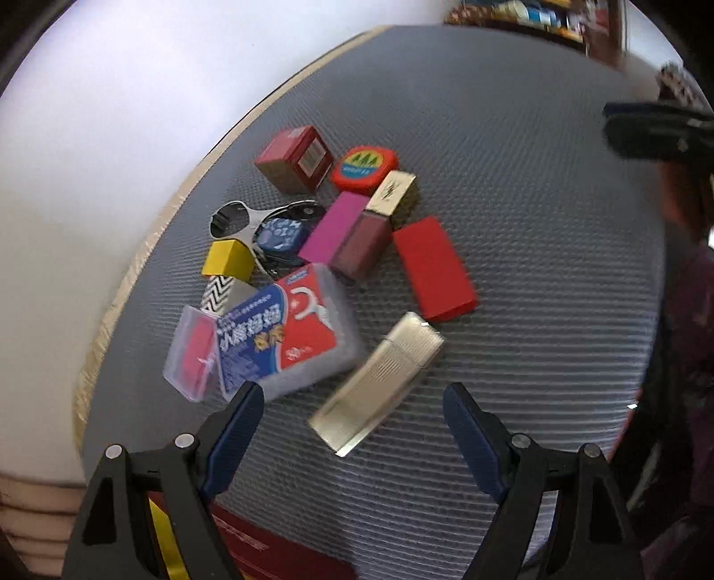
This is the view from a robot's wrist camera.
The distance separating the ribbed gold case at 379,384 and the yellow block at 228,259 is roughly 147 mm.
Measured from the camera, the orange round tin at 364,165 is 190 mm away.
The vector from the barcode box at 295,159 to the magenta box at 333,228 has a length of 72 mm.
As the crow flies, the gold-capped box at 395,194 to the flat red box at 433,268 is 59 mm.
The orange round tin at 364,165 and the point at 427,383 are 160 mm apart.
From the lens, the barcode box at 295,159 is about 193 mm away.
